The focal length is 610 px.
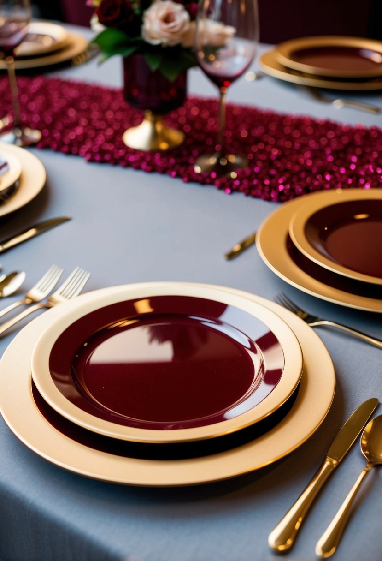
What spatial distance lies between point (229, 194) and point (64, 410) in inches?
23.2

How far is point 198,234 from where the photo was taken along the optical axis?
880 millimetres

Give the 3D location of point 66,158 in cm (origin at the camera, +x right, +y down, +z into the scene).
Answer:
(-23, -22, 112)

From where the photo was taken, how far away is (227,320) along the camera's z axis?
626 millimetres

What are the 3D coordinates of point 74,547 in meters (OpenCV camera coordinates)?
(-0.09, 0.20, 0.46)

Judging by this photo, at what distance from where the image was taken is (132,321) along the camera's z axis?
636 mm

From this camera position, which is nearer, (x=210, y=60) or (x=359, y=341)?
(x=359, y=341)

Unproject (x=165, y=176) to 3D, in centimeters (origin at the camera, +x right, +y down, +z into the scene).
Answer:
(-4, -18, 105)

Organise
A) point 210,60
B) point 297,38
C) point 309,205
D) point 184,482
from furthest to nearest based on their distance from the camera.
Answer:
1. point 297,38
2. point 210,60
3. point 309,205
4. point 184,482

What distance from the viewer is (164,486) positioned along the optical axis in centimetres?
44

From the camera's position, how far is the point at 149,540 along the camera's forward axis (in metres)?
0.44

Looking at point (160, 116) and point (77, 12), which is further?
point (77, 12)

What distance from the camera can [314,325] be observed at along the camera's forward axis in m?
0.68

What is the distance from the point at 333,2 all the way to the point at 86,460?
8.08 ft

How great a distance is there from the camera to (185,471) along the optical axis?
451 mm

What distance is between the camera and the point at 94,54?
63.3 inches

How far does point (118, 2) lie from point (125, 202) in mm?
335

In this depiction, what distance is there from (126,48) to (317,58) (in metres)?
0.65

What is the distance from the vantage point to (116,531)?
44cm

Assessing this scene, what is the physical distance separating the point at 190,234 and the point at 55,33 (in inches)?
39.2

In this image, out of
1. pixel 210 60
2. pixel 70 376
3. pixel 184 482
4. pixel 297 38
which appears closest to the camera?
pixel 184 482

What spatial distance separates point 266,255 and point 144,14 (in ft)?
1.67

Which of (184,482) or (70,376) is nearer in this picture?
(184,482)
